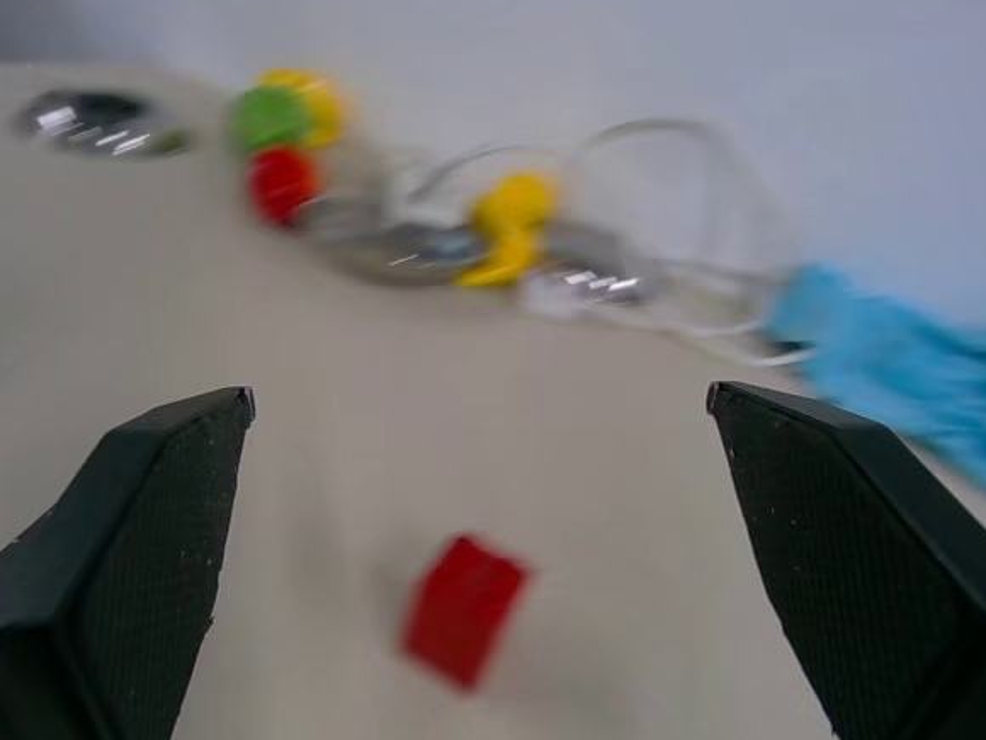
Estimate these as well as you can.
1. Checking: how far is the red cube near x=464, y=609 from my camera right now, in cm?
21.5
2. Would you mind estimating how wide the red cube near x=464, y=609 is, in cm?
3.2
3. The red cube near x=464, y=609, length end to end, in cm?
4.8
